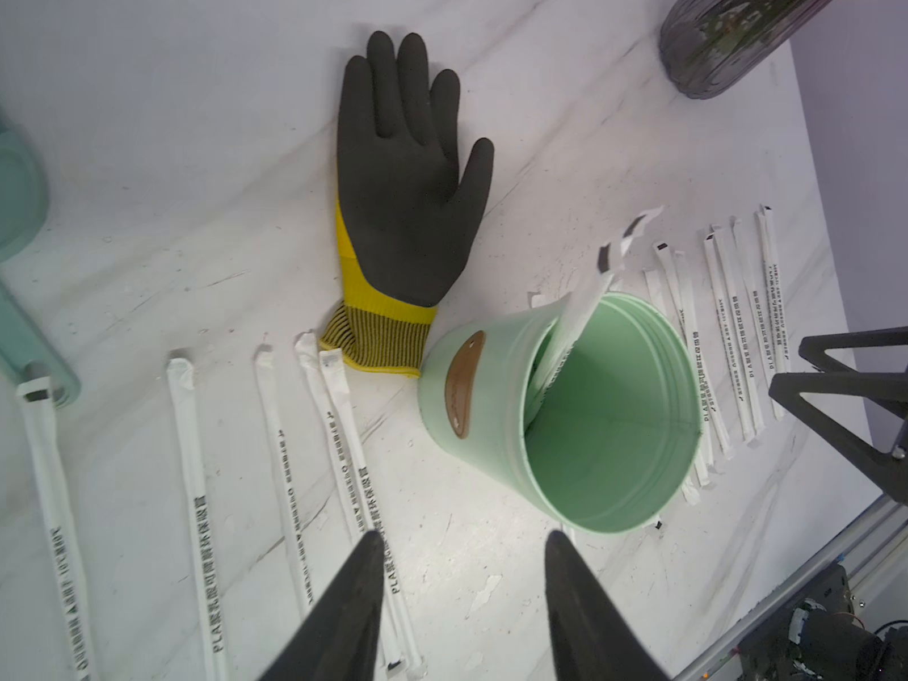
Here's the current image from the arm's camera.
Should you shift left or right to be lined up with the teal handle? left
Quick check: fingertips to the teal handle, along the approach axis, how far (m)? Roughly is fine. Number only. 0.12
